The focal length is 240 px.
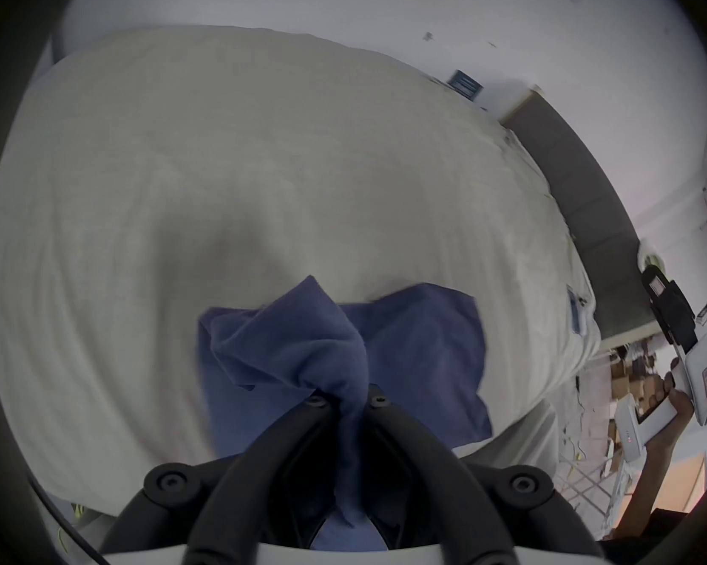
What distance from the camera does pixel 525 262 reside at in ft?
1.548

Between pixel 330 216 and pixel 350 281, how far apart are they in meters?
0.083

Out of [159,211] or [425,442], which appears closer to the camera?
[425,442]

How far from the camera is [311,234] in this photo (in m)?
0.261

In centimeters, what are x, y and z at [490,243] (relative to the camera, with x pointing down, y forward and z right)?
(-7.7, 42.3, 27.1)

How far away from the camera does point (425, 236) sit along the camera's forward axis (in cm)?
34.1

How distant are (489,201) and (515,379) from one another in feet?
1.254

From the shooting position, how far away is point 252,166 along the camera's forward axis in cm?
25.6

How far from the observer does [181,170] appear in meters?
0.216

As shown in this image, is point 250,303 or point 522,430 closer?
point 250,303

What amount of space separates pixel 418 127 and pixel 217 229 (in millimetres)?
484

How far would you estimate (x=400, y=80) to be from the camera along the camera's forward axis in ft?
1.900

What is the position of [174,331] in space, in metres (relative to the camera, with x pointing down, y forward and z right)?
(0.044, 0.172, -0.157)

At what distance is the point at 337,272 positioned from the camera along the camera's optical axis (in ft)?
0.853

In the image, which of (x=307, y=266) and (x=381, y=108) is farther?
(x=381, y=108)

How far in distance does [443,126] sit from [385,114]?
0.678 ft

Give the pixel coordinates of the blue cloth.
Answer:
(318, 351)

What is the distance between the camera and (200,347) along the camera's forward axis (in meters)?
0.178
